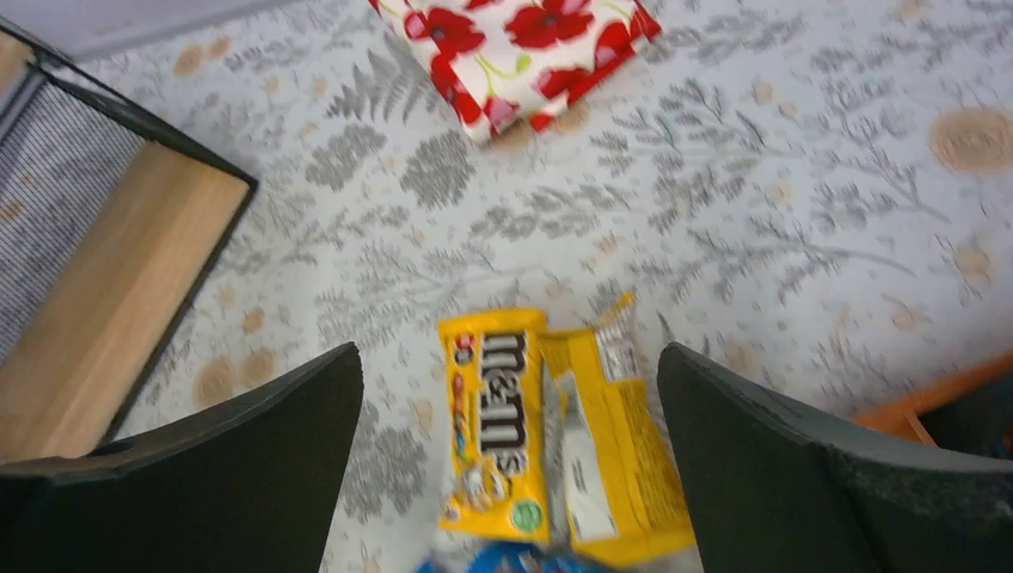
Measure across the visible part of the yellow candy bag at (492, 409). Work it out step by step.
Real span: about 12.1 cm
Edge pixels: (491, 311), (494, 538)
Apparent span = sqrt((494 - 491)^2 + (538 - 311)^2) = 227 px
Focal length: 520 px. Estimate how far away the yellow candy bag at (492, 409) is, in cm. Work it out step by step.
Distance = focal length * real span / apparent span = 520 * 12.1 / 227 = 27.7 cm
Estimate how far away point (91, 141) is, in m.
0.539
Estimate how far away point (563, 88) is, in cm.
33.3
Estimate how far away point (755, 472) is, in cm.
8.9
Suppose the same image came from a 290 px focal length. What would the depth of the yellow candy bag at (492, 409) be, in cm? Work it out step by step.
Distance = focal length * real span / apparent span = 290 * 12.1 / 227 = 15.5 cm
